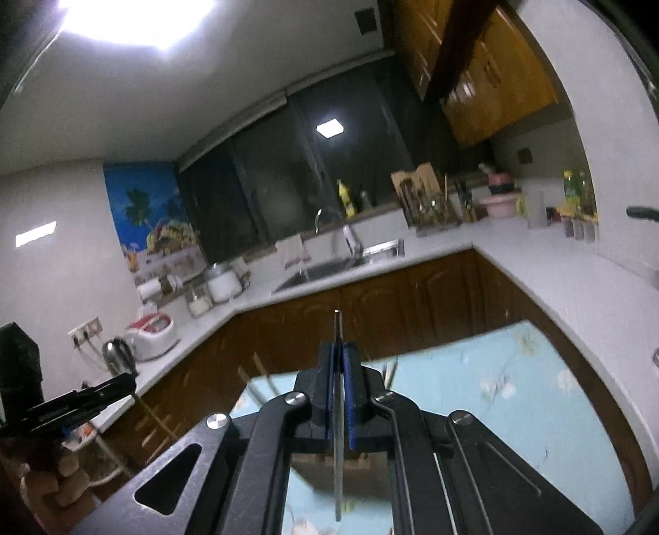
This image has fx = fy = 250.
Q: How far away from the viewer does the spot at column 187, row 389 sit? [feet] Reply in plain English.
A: The scene depth at the spot at column 187, row 389 is 3.4 feet.
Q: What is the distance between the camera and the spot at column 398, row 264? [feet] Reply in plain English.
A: The estimated depth of the spot at column 398, row 264 from the camera is 3.9 feet.
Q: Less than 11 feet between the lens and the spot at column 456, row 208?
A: Yes.
